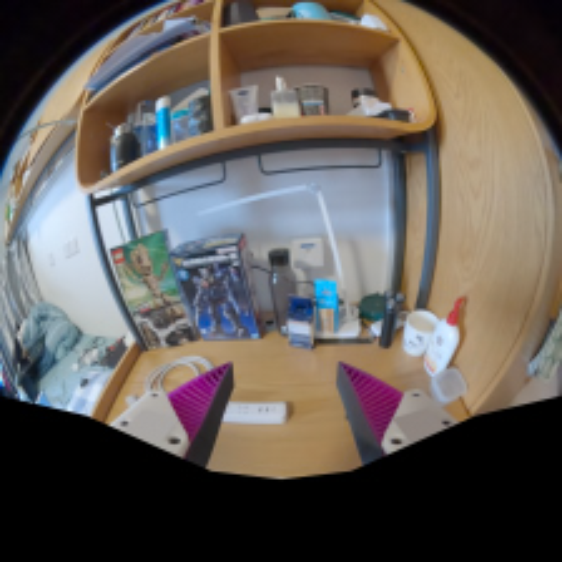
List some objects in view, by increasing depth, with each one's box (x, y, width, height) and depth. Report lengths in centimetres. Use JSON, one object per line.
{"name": "clear plastic container", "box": [135, 100, 23, 56], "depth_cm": 31.8}
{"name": "clear plastic container", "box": [432, 369, 35, 35], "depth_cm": 32.6}
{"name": "white glue bottle", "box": [424, 299, 43, 77], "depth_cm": 35.3}
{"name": "white power strip", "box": [223, 401, 63, 23], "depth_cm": 38.9}
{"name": "white mug", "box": [401, 309, 38, 47], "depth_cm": 45.9}
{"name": "white cable", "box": [146, 356, 67, 38], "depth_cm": 50.0}
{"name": "blue robot model box", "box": [171, 233, 92, 108], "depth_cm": 53.3}
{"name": "small blue box", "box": [286, 296, 28, 53], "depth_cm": 55.0}
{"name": "clear plastic container", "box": [268, 248, 28, 88], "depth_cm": 56.2}
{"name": "small blue box", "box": [314, 278, 25, 56], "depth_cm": 56.4}
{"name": "white desk lamp", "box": [198, 183, 163, 156], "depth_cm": 60.0}

